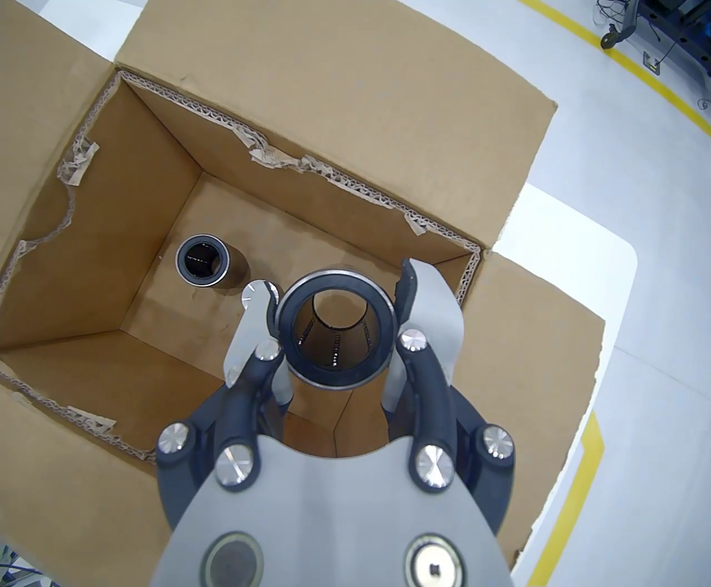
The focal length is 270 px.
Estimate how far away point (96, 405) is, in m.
0.18
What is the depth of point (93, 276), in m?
0.23
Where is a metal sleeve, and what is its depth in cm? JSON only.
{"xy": [339, 374], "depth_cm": 10.8}
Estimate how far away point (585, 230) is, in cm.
37.4
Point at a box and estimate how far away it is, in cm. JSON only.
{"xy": [345, 71], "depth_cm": 17.5}
